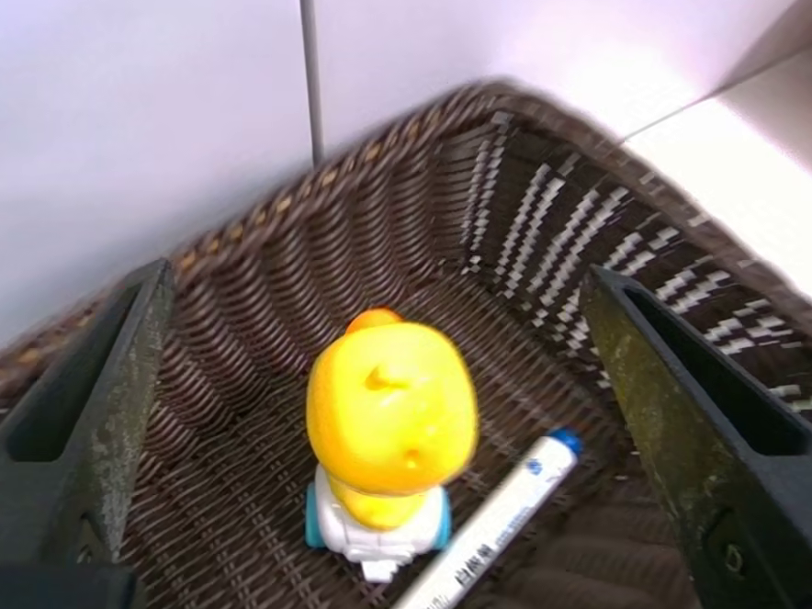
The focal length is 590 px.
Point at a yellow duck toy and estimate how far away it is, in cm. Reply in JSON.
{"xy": [389, 391], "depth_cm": 16.0}
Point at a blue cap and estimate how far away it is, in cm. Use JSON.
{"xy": [561, 435], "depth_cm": 24.8}
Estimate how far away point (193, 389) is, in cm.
25.7
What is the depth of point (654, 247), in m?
0.231
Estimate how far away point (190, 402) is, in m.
0.264
